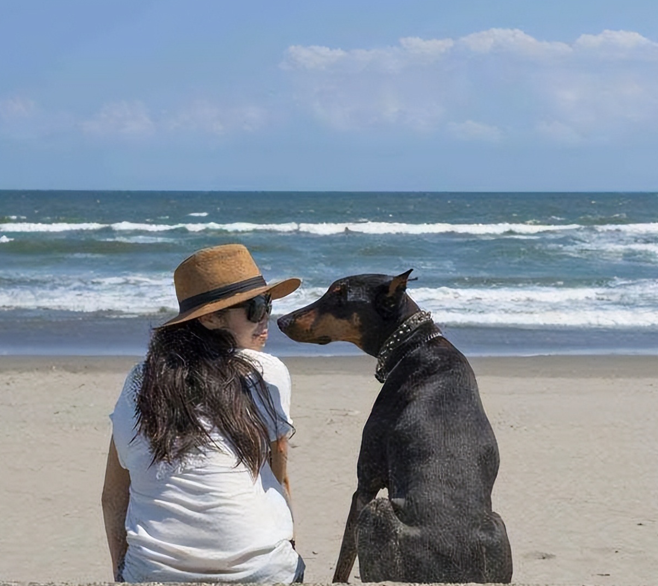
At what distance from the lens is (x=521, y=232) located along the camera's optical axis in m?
30.7

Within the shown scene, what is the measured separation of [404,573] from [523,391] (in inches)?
220

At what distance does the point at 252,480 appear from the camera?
255 cm

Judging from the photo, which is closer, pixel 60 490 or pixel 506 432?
pixel 60 490

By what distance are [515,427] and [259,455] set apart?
186 inches

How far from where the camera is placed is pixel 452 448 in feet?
9.69

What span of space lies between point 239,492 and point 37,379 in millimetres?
6519

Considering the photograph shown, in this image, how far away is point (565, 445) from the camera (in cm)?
660

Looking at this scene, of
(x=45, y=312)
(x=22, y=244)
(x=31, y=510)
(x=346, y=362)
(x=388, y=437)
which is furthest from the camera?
(x=22, y=244)

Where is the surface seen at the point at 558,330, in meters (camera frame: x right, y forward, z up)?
(2.77, 11.93, -0.45)

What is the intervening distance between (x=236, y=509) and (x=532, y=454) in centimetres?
422

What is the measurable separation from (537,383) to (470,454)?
5803 mm

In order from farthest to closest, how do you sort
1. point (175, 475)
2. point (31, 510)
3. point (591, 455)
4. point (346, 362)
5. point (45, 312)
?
point (45, 312) > point (346, 362) > point (591, 455) > point (31, 510) > point (175, 475)

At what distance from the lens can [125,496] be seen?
8.96 ft

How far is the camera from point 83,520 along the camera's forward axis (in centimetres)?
518

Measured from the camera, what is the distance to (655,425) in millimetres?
7186

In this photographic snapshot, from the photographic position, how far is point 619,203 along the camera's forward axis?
193 feet

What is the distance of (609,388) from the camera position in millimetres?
8440

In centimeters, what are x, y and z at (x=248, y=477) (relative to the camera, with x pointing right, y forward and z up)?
(-21, 254, -47)

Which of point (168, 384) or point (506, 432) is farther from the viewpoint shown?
point (506, 432)

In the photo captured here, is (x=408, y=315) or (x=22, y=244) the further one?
(x=22, y=244)

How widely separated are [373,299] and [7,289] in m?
13.5

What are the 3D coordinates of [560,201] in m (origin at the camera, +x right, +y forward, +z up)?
(13.91, 59.54, 5.49)
